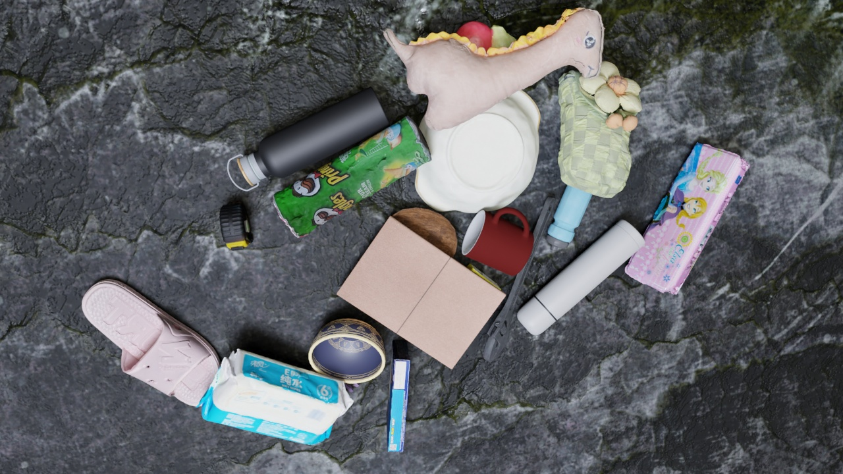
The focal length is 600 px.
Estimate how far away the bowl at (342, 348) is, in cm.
90.6
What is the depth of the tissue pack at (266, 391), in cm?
88.9
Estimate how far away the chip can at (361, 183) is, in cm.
84.0
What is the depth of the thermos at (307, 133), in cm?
83.9
